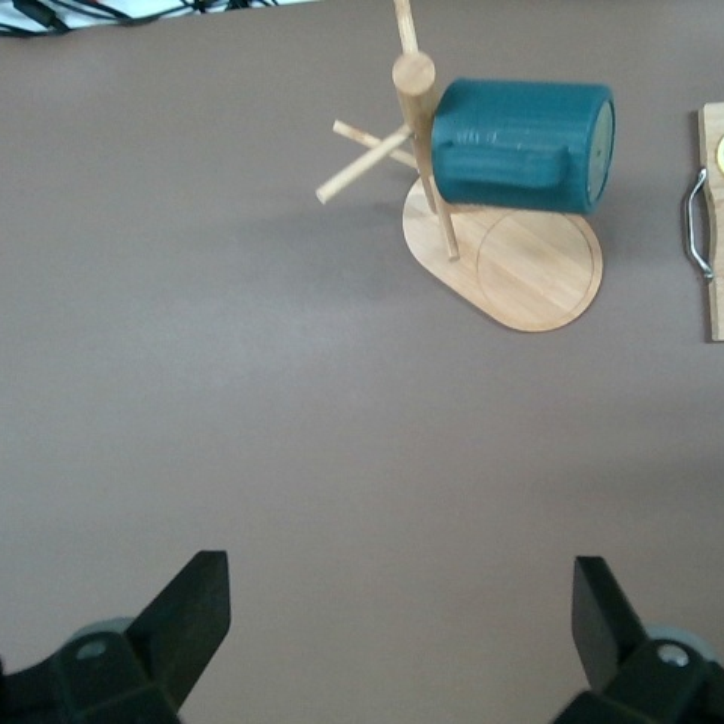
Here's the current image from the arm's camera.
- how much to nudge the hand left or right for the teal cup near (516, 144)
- right by 0.055 m
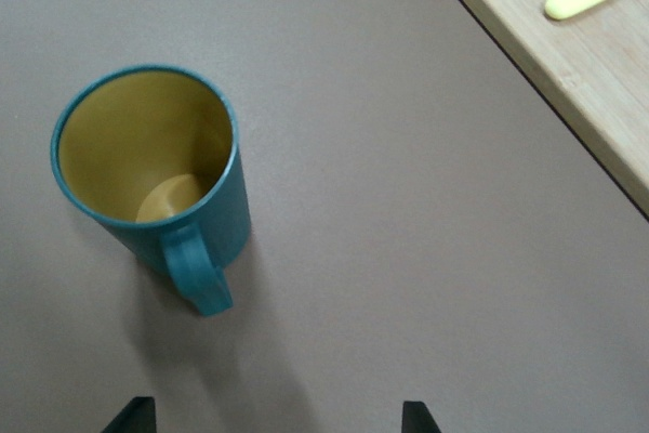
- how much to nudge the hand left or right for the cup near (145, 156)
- left by 0.084 m
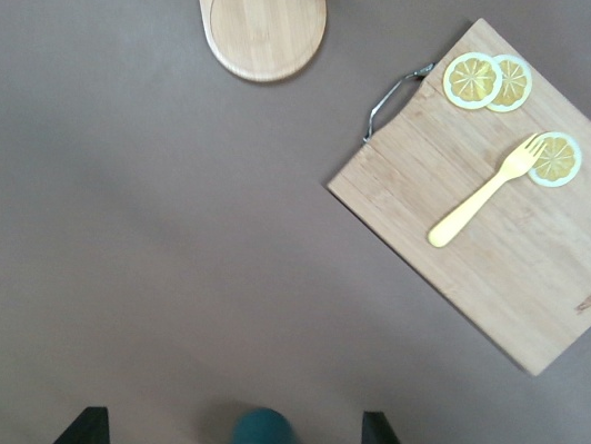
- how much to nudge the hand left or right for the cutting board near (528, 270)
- right by 0.309 m
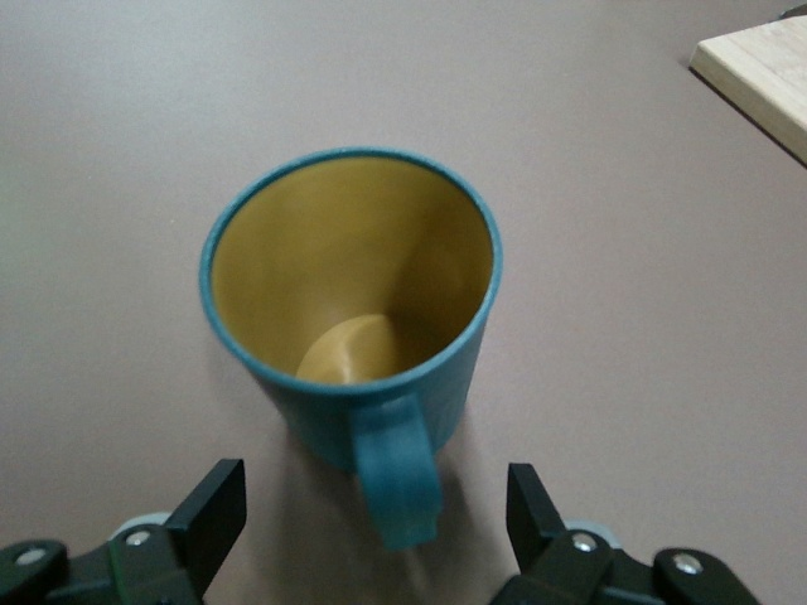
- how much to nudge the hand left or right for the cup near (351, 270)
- left by 0.013 m
